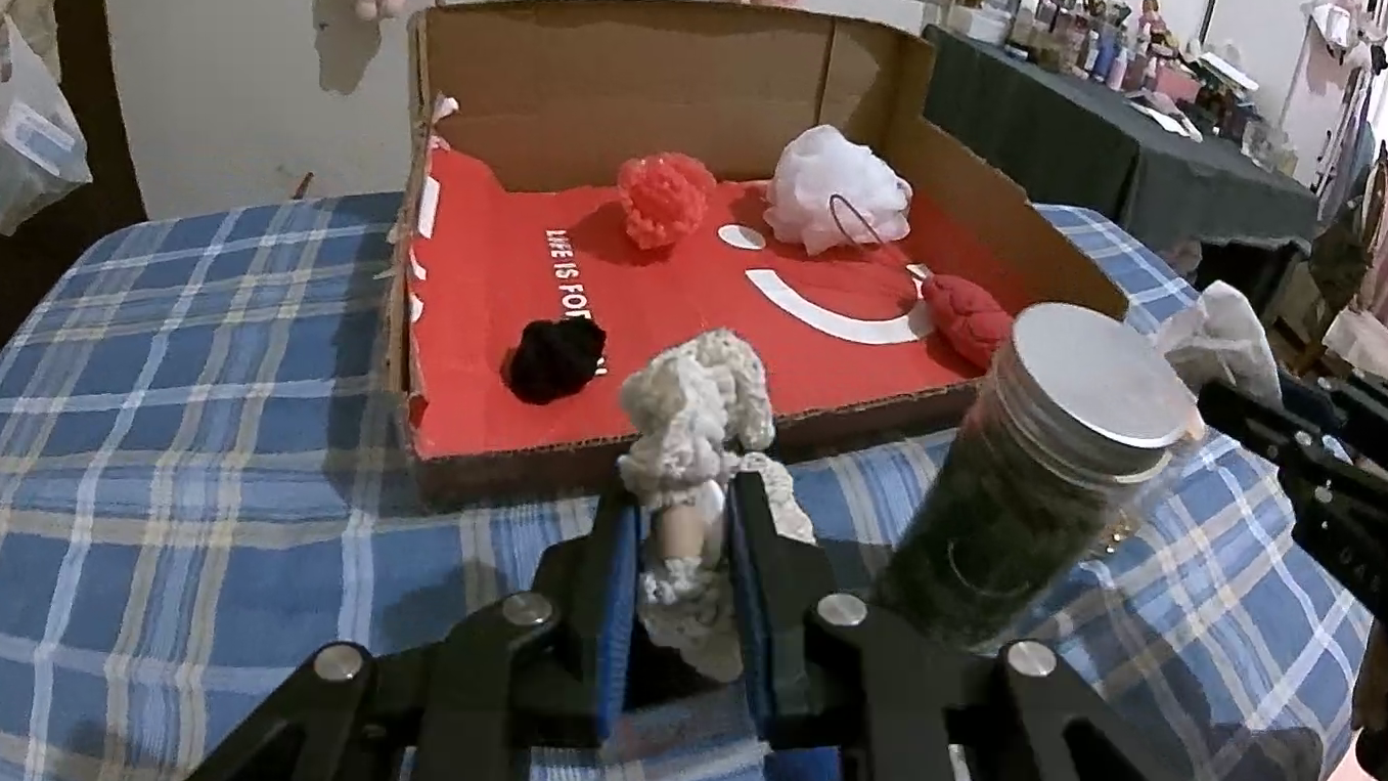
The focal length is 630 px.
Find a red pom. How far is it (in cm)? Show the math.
Location: (665, 192)
Edge pixels: (660, 153), (677, 241)
Apparent span = √((677 - 660)² + (241 - 153)²) = 90 px
Actual span ≈ 5.4 cm
Depth = focal length × actual span / apparent span = 630 × 5.4 / 90 = 37.8 cm
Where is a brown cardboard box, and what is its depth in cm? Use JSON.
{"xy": [563, 91], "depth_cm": 39.3}
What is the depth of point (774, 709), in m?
0.067
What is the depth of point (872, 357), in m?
0.327
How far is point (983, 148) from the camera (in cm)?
116.1
